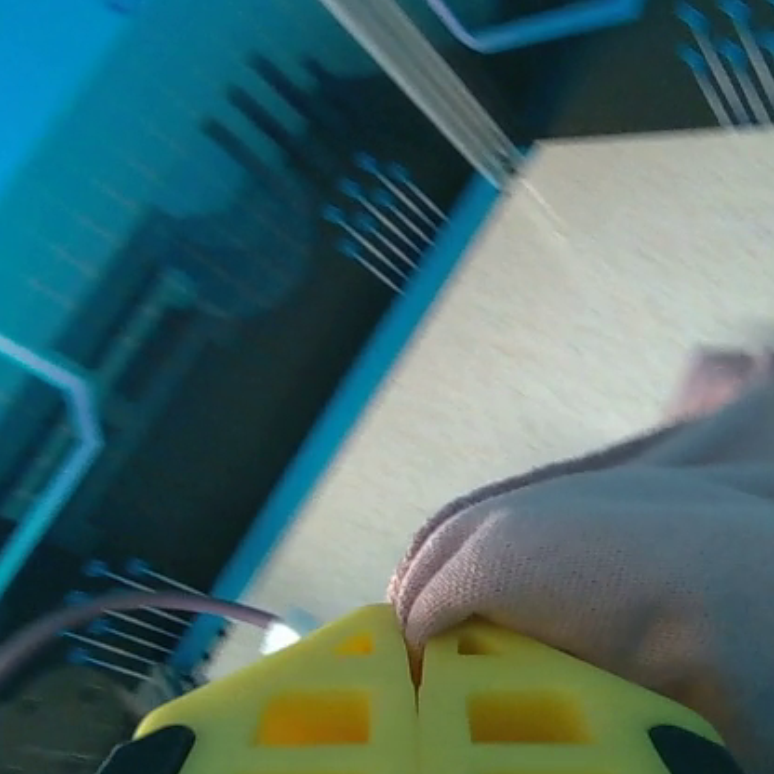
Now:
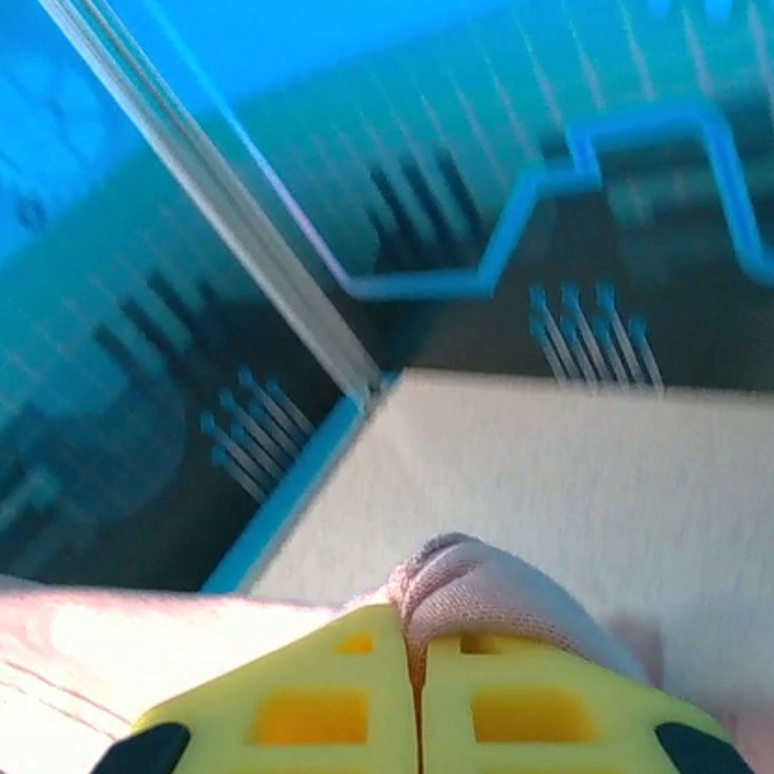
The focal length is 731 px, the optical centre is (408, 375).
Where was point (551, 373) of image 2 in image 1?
[710, 112]
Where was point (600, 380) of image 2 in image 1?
[771, 111]
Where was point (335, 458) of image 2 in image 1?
[469, 241]
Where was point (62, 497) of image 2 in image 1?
[197, 296]
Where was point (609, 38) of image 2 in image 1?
out of view
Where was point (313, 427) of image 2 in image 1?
[441, 210]
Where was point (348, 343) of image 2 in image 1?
[475, 113]
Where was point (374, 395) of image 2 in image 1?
[508, 169]
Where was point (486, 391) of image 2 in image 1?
[632, 148]
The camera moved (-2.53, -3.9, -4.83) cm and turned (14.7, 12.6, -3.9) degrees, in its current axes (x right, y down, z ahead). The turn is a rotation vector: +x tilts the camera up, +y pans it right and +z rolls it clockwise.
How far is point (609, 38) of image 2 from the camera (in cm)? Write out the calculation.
Match in image 1: out of view, so can't triangulate
Estimated depth ≈ 48.2 cm
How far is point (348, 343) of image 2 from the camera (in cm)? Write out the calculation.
Match in image 1: (475, 113)
Lens distortion: small
With the camera's turn undone = (475, 113) rotated by (-14.7, -12.6, 3.9) degrees = (324, 310)
Shift in y = 310 − 343 = -33 px
Pixels from centre = 310 − 375 = -65 px
Depth = (focal length × move down − pixels from centre × move ahead) ÷ shift = (731 × (-3.9) − (-65) × (-4.83)) ÷ (-33) = (-2850.9 − 313.95) ÷ (-33) = -3164.85 ÷ (-33) = 95.9 cm
